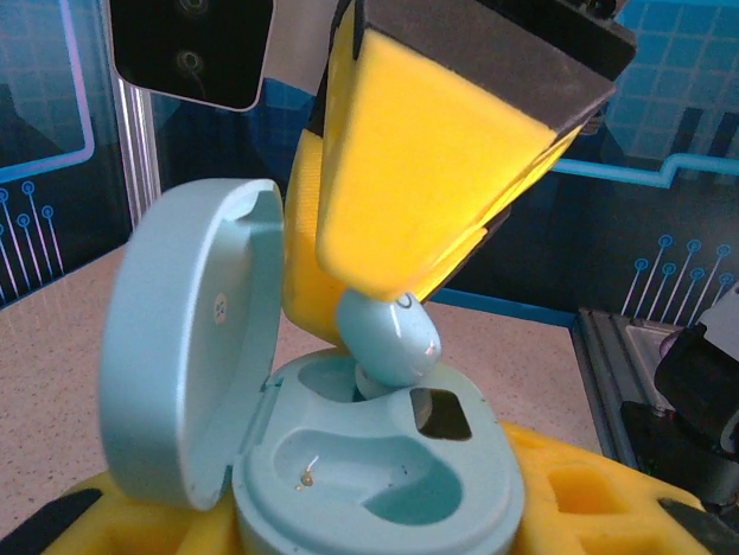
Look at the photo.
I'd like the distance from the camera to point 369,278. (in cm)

It's about 7.1 cm away.

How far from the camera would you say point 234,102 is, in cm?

Around 14.2 cm.

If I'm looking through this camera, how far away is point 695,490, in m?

Roughly 0.371 m.

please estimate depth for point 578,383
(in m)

Roughly 0.533 m from the viewpoint.

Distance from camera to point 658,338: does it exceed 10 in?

yes

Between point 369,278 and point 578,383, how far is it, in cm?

Around 53.5 cm, point to point.

